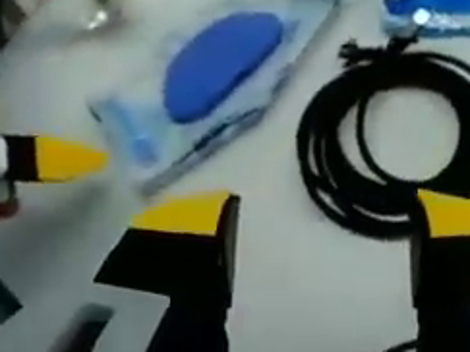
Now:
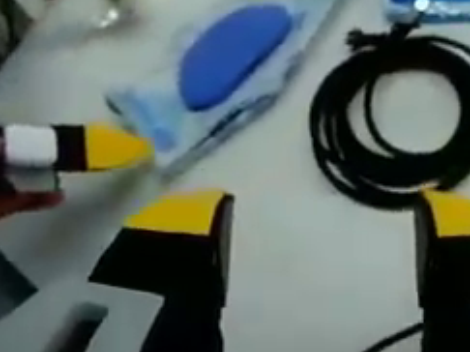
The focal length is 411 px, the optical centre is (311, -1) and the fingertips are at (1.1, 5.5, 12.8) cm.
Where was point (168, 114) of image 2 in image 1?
[151, 125]
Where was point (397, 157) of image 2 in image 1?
[390, 184]
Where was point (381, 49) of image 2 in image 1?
[377, 64]
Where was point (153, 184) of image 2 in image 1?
[131, 198]
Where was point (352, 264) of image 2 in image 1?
[340, 292]
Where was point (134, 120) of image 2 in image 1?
[115, 131]
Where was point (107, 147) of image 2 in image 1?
[60, 161]
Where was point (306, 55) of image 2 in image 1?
[297, 67]
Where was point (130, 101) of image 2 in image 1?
[112, 110]
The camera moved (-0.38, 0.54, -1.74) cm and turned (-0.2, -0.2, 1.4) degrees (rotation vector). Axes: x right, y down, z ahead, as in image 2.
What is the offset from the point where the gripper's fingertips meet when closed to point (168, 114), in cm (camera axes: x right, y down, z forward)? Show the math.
In image 1: (151, 125)
Lens distortion: too large to triangulate
Estimated depth ≈ 29.5 cm
Right of the camera ≈ -11.0 cm
Down from the camera ≈ 8.9 cm
From the fingertips = (right, down, depth) - fingertips = (-11.0, 8.9, 29.5) - (1.1, 5.5, 12.8) = (-12.1, 3.4, 16.7) cm
Between the fingers? no
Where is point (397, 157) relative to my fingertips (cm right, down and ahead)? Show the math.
In image 1: (390, 184)
Lens distortion: too large to triangulate
Estimated depth ≈ 20.7 cm
Right of the camera ≈ 4.7 cm
Down from the camera ≈ 8.6 cm
From the fingertips = (right, down, depth) - fingertips = (4.7, 8.6, 20.7) - (1.1, 5.5, 12.8) = (3.6, 3.1, 7.9) cm
Between the fingers? no
